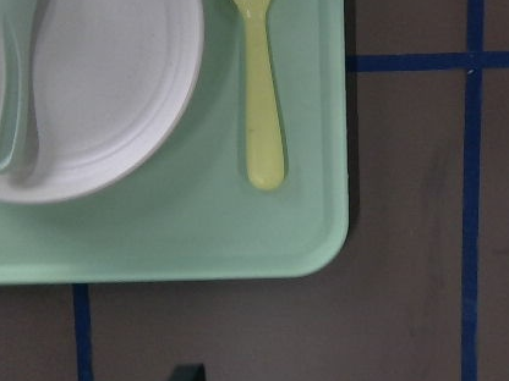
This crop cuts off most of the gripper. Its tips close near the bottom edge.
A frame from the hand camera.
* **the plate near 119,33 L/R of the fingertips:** left
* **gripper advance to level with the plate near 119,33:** 18 centimeters
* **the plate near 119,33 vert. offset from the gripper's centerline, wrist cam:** 12 centimeters up
